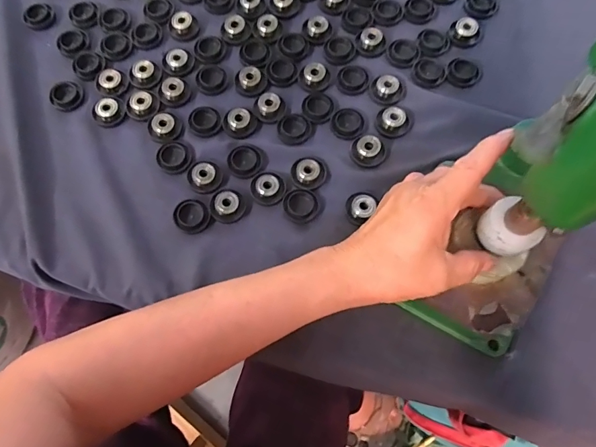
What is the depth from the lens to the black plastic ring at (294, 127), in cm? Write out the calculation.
Edges: (277, 128), (312, 128)
True size across the line of sight ≈ 3.5 cm
Apparent size = 312 − 277 = 35 px
Focal length ≈ 420 px
Depth = focal length × true size / apparent size = 420 × 3.5 / 35 = 42.0 cm
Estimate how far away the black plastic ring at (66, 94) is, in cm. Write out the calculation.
Edges: (49, 96), (83, 96)
True size across the line of sight ≈ 3.5 cm
Apparent size = 83 − 49 = 34 px
Depth = focal length × true size / apparent size = 420 × 3.5 / 34 = 43.2 cm
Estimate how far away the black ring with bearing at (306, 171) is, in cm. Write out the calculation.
Edges: (291, 173), (326, 173)
True size across the line of sight ≈ 3.3 cm
Apparent size = 326 − 291 = 35 px
Depth = focal length × true size / apparent size = 420 × 3.3 / 35 = 39.6 cm
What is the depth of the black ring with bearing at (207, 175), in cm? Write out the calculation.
Edges: (187, 177), (222, 177)
True size across the line of sight ≈ 3.3 cm
Apparent size = 222 − 187 = 35 px
Depth = focal length × true size / apparent size = 420 × 3.3 / 35 = 39.6 cm
